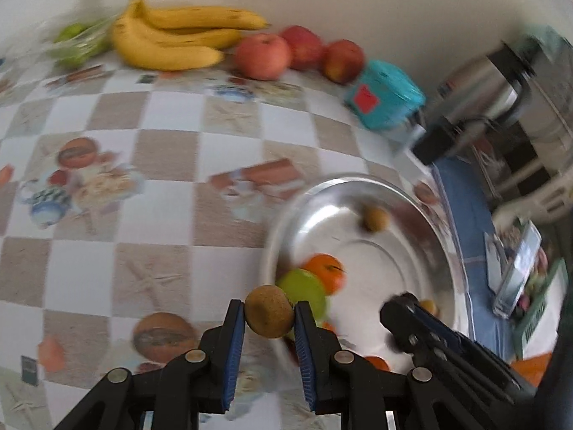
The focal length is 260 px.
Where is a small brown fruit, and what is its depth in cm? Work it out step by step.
Location: (268, 310)
Opposite edges: (254, 288), (281, 337)
Size in pixels = √((281 - 254)² + (337 - 288)²) = 56 px
True size ≈ 2.6 cm
Depth = focal length × true size / size in pixels = 260 × 2.6 / 56 = 12.1 cm
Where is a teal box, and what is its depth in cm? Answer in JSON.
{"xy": [386, 94], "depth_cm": 27.6}
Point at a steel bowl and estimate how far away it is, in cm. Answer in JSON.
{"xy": [346, 191], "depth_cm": 24.6}
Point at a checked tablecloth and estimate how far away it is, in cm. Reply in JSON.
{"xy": [92, 237], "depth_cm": 18.4}
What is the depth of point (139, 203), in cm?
20.6
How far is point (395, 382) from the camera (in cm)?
6.6
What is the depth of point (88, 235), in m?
0.183
